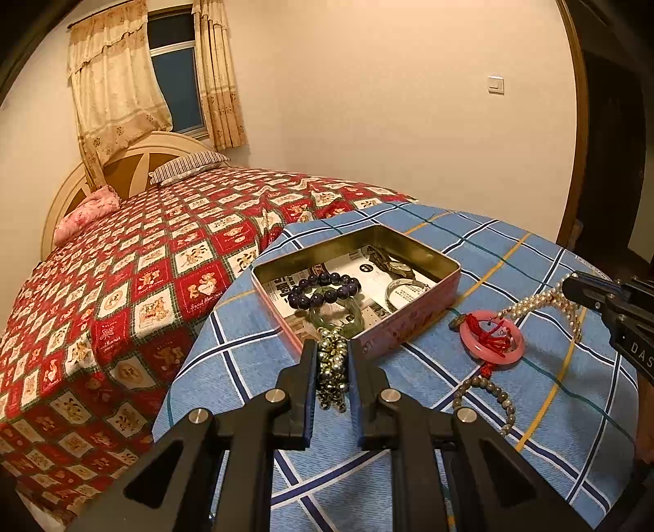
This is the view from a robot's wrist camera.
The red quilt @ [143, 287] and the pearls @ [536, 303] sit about five hundred fifty-four millimetres from each other.
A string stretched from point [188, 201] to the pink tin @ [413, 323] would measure one thousand nineteen millimetres.
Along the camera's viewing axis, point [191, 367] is two hundred twenty millimetres out.
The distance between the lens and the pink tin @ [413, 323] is two hundred thirty-four millimetres.
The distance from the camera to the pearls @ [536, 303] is one hundred fifty-five millimetres.
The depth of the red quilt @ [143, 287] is three hundred sixty-nine millimetres.
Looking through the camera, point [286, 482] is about one hundred thirty-one millimetres away.
